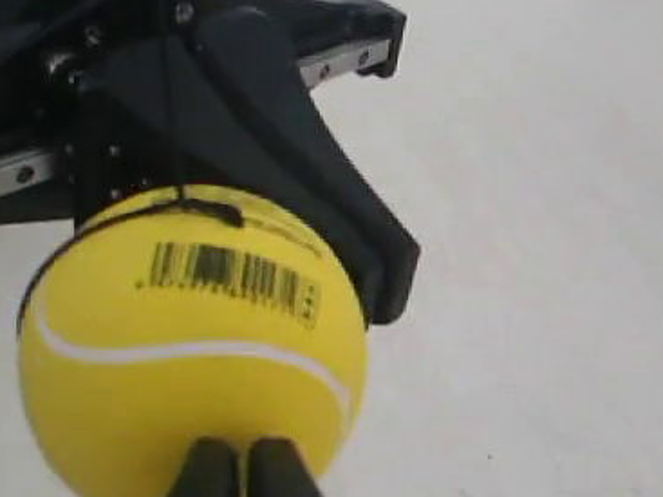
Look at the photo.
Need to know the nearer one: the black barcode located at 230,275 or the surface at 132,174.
The black barcode located at 230,275.
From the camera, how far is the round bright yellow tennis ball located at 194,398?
Roughly 11.6 centimeters.
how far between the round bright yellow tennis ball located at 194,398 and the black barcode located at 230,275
Roughly 1.8 centimeters.
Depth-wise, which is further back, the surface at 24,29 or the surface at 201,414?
The surface at 24,29.
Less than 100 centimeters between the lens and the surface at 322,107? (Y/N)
Y.
